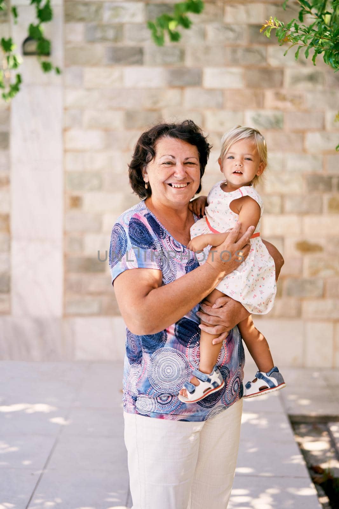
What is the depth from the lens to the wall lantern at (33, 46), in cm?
495.3
